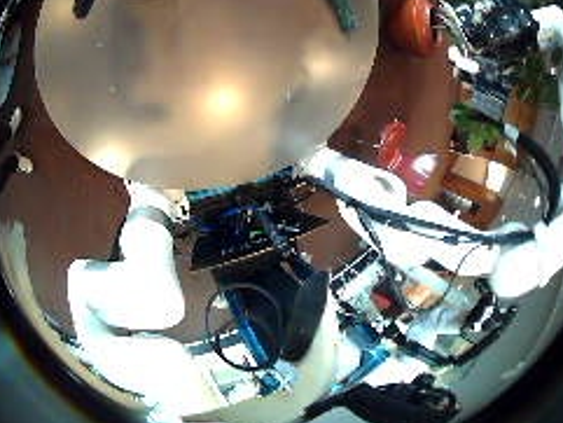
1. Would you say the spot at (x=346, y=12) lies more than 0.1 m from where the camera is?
Yes
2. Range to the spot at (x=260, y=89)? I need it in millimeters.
291 mm
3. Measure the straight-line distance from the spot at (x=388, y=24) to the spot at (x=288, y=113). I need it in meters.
1.857 m
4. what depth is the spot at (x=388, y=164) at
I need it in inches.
54.4 in
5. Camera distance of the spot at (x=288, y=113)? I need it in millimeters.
350 mm
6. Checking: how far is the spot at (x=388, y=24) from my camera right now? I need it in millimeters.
829 mm
